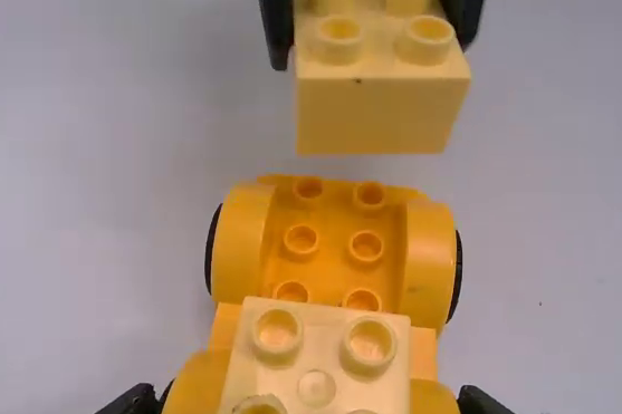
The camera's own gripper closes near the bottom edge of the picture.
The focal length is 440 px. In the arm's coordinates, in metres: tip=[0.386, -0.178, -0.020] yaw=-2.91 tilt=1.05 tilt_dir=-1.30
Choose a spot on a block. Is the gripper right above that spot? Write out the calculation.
Block: pixel (376, 111)
Going straight down, the gripper lands at: (304, 410)
Error right in the image ~ 0.018 m
Error up in the image ~ 0.044 m
Image right, in the arm's axes = (cos(yaw), sin(yaw)) = (cos(-2.91), sin(-2.91)) = (-0.973, -0.230)
Image up, in the arm's axes = (-sin(yaw), cos(yaw)) = (0.230, -0.973)
Move = error right * image right + error up * image up = 0.018 * (-0.973, -0.230) + 0.044 * (0.230, -0.973) = (-0.007, -0.047) m
New position = tip + move = (0.386, -0.178) + (-0.007, -0.047) = (0.379, -0.225) m
Length of the move = sqrt((-0.007)**2 + (-0.047)**2) = 0.048 m
Lined up (within 0.02 m)? 0.048 >= 0.02, so no
